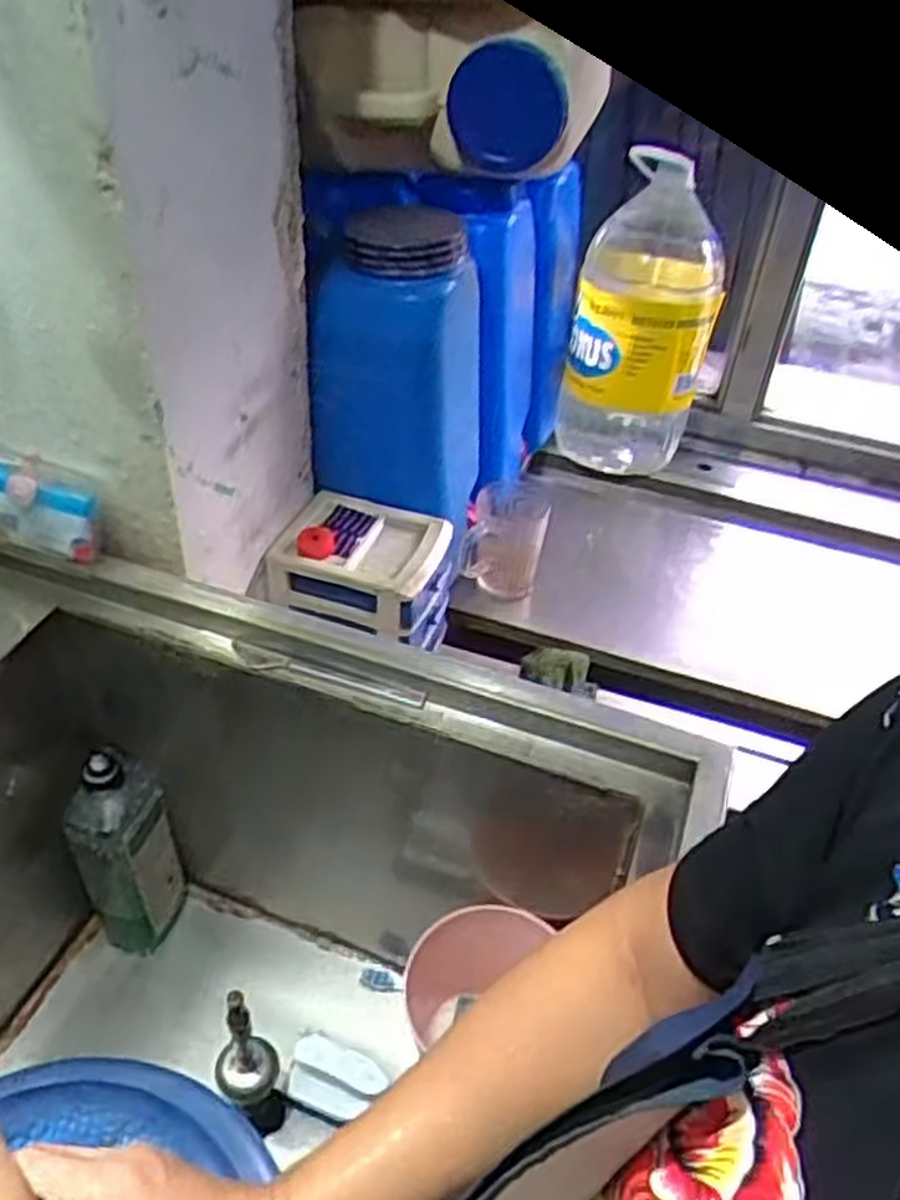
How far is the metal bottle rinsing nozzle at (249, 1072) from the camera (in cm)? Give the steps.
Opposite edges: (239, 990), (261, 1136)
True size ~ 12.4 cm
Size in the image = sqrt((261 - 239)**2 + (1136 - 990)**2) = 148 px
Focal length ~ 920 px
Depth = focal length * true size / size in the image = 920 * 12.4 / 148 = 77.1 cm
